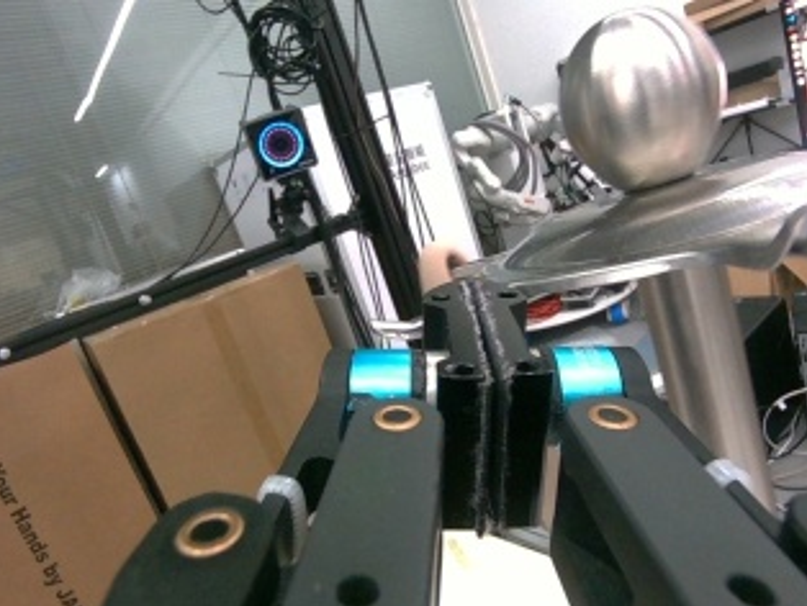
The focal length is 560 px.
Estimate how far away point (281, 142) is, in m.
1.167
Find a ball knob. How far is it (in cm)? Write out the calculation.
Pixel: (641, 96)
Endpoints: (558, 100), (726, 100)
Span in the image = 726 - 558 = 168 px
Actual span ~ 3.2 cm
Depth = focal length * actual span / span in the image = 560 * 3.2 / 168 = 10.7 cm
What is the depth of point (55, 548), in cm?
159.0
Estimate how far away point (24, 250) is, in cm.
228.8
